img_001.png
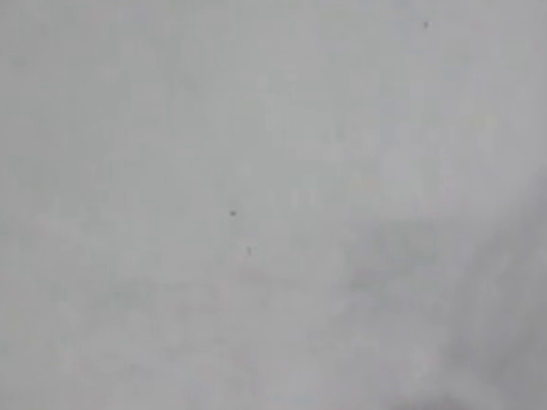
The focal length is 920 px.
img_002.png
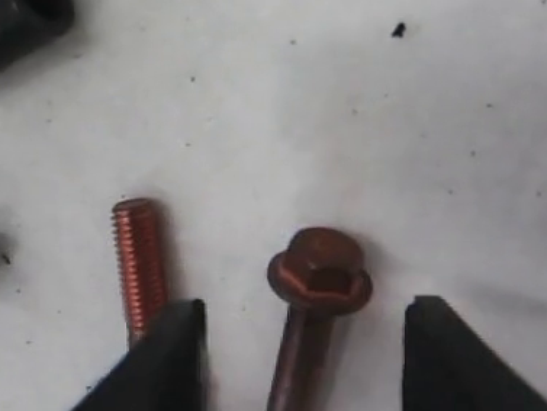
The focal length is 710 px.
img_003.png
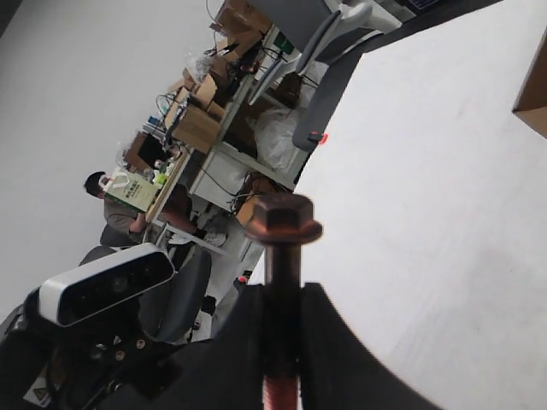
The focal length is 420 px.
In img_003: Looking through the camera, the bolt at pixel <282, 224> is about 3.7 in away.
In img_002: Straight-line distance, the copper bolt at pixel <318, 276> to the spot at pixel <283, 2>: 2.1 in.
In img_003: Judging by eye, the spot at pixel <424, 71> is 21.0 in from the camera.
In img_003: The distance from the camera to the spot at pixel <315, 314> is 3.8 in.
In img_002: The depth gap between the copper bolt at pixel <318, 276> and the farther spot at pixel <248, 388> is 1.2 in.
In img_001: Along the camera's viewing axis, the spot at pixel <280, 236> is 8.0 in out.
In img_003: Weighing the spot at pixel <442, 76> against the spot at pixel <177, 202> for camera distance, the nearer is the spot at pixel <442, 76>.
